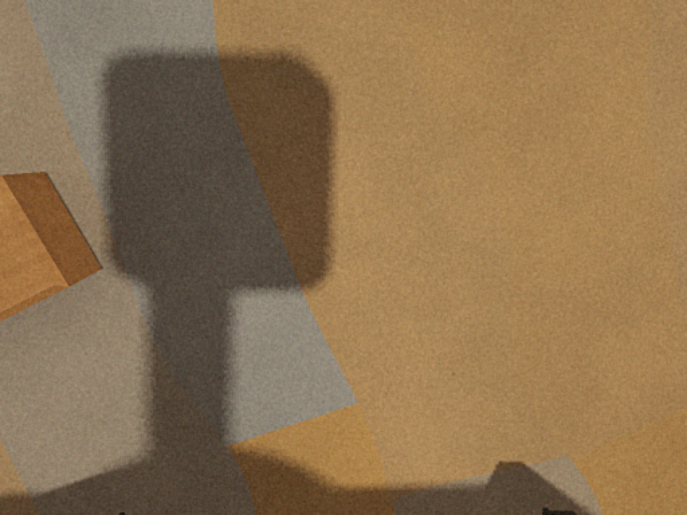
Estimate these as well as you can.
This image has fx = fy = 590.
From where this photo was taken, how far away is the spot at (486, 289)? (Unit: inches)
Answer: approximately 4.9in
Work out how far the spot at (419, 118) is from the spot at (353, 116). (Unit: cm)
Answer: approximately 1.3cm
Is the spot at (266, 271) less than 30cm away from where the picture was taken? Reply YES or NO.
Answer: YES
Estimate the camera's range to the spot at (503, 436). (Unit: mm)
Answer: approximately 132mm
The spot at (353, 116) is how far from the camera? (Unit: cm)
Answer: approximately 11.8cm
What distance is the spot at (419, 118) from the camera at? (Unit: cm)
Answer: approximately 11.9cm
